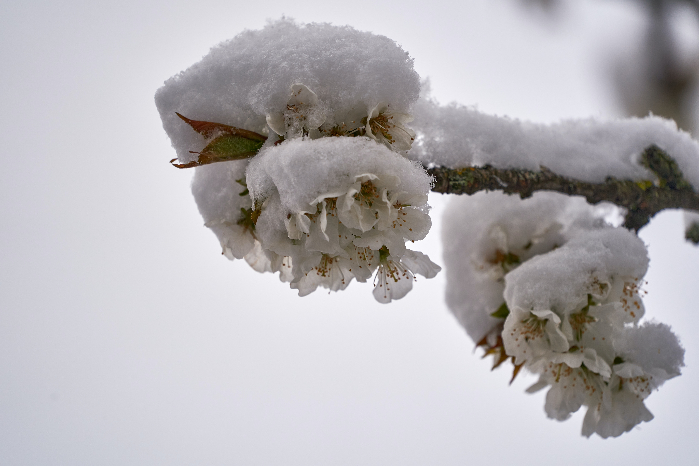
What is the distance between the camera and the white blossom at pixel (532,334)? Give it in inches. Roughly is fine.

10

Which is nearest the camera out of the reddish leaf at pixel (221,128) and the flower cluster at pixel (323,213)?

flower cluster

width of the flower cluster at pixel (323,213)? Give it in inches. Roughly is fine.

3

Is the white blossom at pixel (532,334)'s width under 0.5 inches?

no

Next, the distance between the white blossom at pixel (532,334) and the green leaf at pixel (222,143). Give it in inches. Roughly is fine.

7

